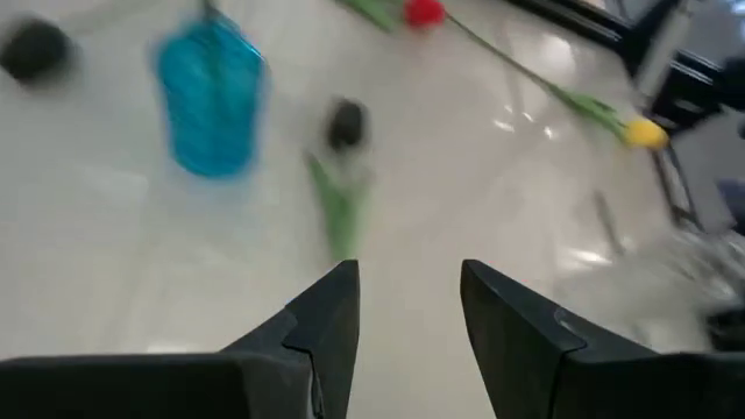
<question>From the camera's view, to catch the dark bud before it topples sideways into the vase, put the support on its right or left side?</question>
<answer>left</answer>
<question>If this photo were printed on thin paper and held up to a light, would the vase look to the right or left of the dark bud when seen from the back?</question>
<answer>right</answer>
